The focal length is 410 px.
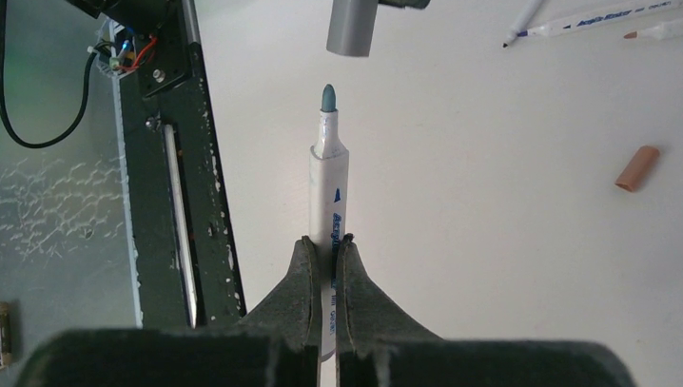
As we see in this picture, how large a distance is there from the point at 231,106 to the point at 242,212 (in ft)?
0.377

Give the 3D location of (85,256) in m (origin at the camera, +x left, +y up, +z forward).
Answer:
(0.296, -0.072, 0.463)

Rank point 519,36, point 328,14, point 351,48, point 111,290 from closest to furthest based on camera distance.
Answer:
1. point 351,48
2. point 519,36
3. point 328,14
4. point 111,290

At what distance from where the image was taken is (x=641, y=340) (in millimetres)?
261

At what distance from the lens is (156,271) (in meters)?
0.417

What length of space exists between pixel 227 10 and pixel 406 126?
25.5cm

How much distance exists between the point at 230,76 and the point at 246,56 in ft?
0.089

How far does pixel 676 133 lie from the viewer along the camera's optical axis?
0.902 ft

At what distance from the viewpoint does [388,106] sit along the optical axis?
0.358 m

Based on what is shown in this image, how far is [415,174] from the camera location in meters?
0.338

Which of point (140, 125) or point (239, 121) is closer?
point (239, 121)

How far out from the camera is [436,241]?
321 mm

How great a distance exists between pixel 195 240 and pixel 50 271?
0.721 feet

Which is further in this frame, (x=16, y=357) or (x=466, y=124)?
(x=16, y=357)

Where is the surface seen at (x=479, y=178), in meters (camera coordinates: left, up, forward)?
(-0.106, 0.012, 0.318)

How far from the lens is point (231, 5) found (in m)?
0.453

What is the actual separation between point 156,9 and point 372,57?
0.261 meters

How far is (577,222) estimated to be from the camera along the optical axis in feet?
0.941

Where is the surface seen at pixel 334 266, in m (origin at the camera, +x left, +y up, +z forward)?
(0.002, -0.021, 0.115)

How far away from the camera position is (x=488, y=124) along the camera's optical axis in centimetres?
32.3

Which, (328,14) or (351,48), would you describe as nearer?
(351,48)

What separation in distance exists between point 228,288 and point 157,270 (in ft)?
0.298

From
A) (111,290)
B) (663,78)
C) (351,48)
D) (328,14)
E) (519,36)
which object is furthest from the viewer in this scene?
(111,290)
